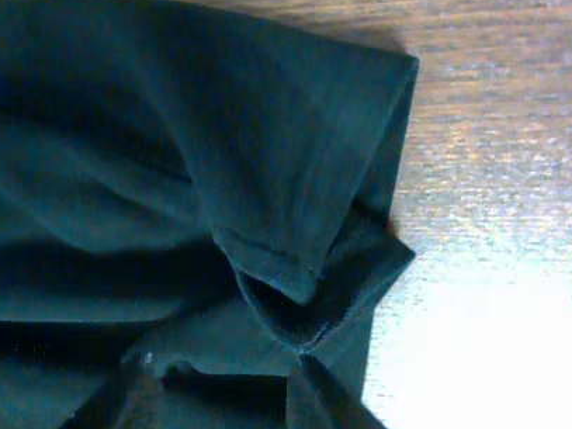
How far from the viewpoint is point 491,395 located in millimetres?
167

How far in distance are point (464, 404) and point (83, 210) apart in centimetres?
15.3

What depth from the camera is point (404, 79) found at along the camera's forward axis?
148 millimetres

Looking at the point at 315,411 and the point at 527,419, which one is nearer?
the point at 315,411

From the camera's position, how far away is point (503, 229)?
0.16 meters

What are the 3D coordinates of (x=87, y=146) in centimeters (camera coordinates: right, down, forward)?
(-7.3, -2.5, 15.9)

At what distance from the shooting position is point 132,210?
0.16m

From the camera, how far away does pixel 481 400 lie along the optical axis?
0.17m

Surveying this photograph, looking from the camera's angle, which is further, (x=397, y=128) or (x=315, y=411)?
(x=397, y=128)

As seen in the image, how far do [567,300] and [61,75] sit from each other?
7.45 inches

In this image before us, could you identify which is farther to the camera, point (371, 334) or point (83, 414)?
point (371, 334)

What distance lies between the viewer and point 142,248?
16.6 centimetres

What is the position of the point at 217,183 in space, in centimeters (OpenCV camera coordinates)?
(-2.3, -1.0, 15.1)

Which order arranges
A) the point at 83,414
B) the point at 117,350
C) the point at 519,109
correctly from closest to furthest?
the point at 83,414 < the point at 519,109 < the point at 117,350

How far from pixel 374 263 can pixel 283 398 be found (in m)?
0.06

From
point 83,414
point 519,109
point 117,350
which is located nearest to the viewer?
point 83,414

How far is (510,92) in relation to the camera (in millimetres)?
149

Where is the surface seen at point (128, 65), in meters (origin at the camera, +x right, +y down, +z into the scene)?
(-0.055, -0.052, 0.153)

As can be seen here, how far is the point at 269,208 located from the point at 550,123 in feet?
0.29

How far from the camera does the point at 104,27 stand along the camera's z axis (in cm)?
15.1

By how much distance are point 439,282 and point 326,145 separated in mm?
60

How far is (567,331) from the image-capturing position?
161 mm

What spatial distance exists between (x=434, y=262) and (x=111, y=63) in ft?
0.43
